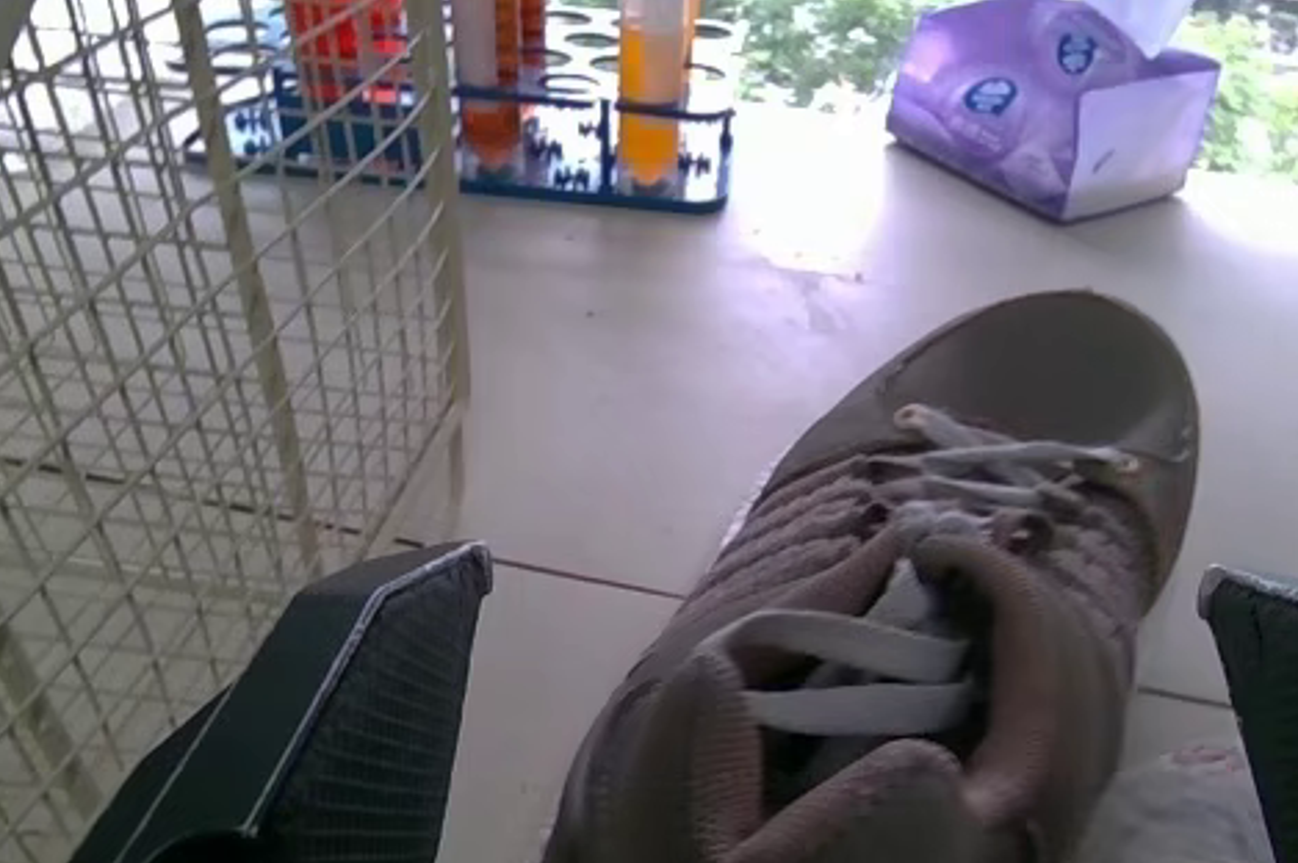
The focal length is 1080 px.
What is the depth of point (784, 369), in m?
0.360
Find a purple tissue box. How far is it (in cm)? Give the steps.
Pixel: (1028, 92)
Edges: (912, 43), (1188, 164)
Apparent size = sqrt((1188 - 912)**2 + (164 - 43)**2) = 301 px
Real size ~ 15.1 cm
Distance = focal length * real size / apparent size = 1080 * 15.1 / 301 = 54.2 cm
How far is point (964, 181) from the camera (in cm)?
50.8
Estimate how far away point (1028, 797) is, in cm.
11.3
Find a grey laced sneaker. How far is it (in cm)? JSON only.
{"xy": [831, 797], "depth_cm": 9.8}
